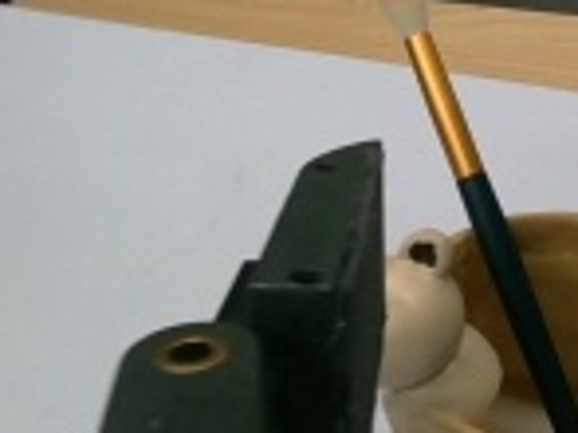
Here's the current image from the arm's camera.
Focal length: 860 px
(1) dist pixel 509,419 to the brush @ 469,167?
Solution: The distance is about 72 millimetres.
(2) dist pixel 1,301 to pixel 458,155?
Solution: The distance is about 224 millimetres.
(3) dist pixel 426,190 to pixel 269,316?
Solution: The distance is about 263 millimetres.
(4) dist pixel 568,135 to pixel 159,269?
Solution: The distance is about 169 millimetres.
(5) Which is nearer to us in this shot, the brush @ 469,167 or pixel 568,135?
Solution: The brush @ 469,167 is the nearer one.
(6) please estimate depth for pixel 1,301
Solution: It's roughly 358 millimetres from the lens.
